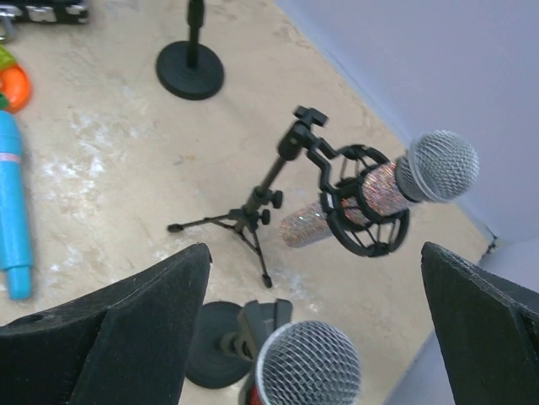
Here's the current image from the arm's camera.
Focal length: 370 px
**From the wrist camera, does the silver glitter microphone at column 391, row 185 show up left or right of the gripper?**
right

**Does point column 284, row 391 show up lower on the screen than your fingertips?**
yes

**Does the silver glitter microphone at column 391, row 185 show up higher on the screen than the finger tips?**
yes

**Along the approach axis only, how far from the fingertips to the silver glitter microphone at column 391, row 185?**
roughly 116 millimeters

